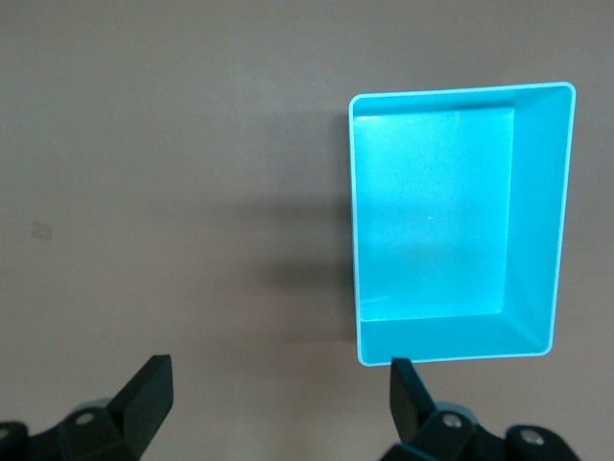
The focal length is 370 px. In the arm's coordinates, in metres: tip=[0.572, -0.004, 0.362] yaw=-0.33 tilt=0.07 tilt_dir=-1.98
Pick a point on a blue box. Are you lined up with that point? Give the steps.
Blue box: at (459, 170)
Going straight down, the gripper lands at: (300, 225)
Offset right in the image ≈ 0.219 m
Offset up in the image ≈ 0.074 m
Image right, in the arm's axes = (cos(yaw), sin(yaw)) = (cos(-0.33), sin(-0.33)) = (0.946, -0.324)
Image up, in the arm's axes = (-sin(yaw), cos(yaw)) = (0.324, 0.946)
Move = offset right * image right + offset up * image up = 0.219 * (0.946, -0.324) + 0.074 * (0.324, 0.946) = (0.231, -0.001) m
Goal = tip + move = (0.572, -0.004) + (0.231, -0.001) = (0.803, -0.005) m
Length of the move = sqrt(0.231^2 + (-0.001)^2) = 0.231 m
Lined up (within 0.02 m)? 0.231 >= 0.02, so no
